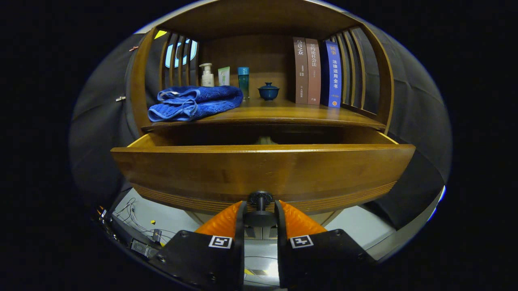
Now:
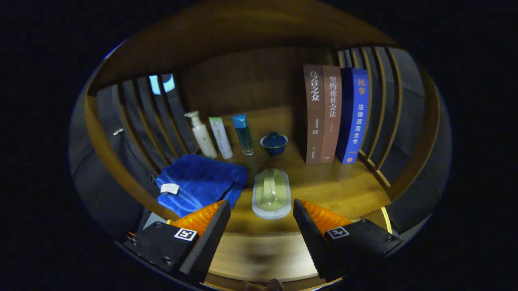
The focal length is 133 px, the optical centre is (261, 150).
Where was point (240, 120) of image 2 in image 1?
[243, 69]
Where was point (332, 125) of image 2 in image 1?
[314, 72]
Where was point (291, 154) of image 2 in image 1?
[283, 101]
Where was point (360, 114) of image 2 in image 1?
[335, 66]
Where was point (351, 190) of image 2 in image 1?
[340, 113]
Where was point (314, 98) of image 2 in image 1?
[299, 53]
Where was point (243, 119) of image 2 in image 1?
[245, 69]
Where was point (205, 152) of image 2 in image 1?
hidden
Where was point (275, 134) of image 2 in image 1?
[270, 84]
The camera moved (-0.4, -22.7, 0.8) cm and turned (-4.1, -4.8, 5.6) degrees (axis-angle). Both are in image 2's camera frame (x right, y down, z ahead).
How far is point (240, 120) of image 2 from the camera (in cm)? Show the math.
Match in image 1: (243, 69)
Lens distortion: too large to triangulate
Depth ≈ 32.2 cm
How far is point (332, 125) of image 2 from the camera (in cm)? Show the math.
Match in image 1: (314, 72)
Lens distortion: too large to triangulate
Depth ≈ 24.7 cm
